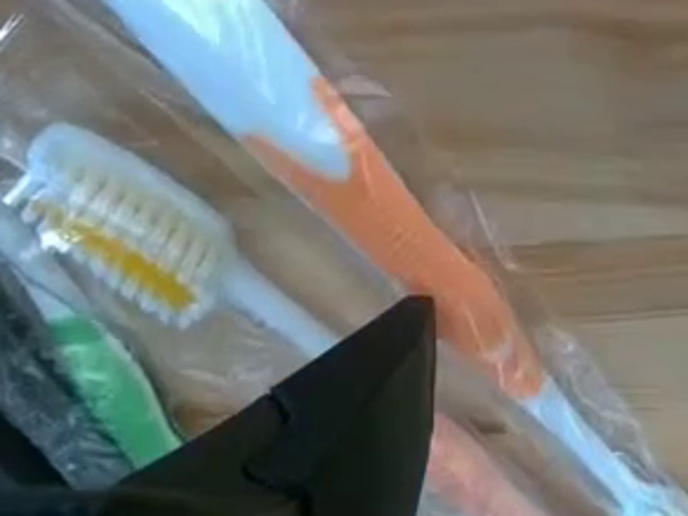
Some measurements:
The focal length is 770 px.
(1) What's the z-distance of the surface at (159, 187) from the camera? Round it. Spell it out.
Solution: Four inches.
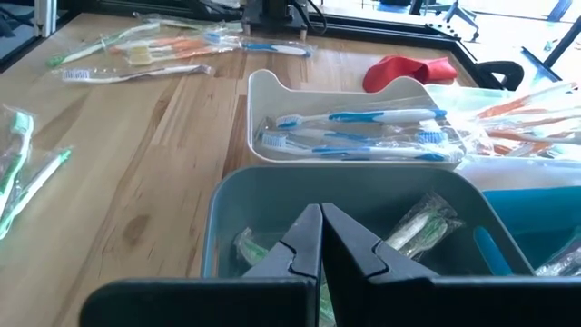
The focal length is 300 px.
(2) What's the z-distance of the surface at (512, 14) from the camera? Round it. Spell it out.
Solution: One hundred eighteen inches.
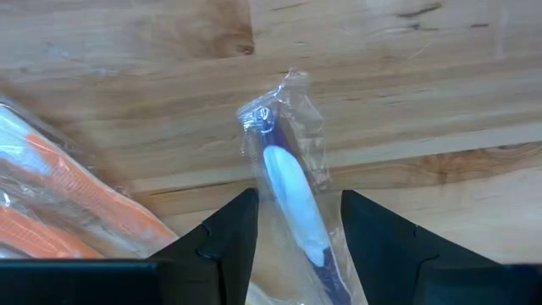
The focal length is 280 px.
(3) What's the z-distance of the surface at (262, 213) from the camera? Round it. Spell it out.
Solution: Four inches.
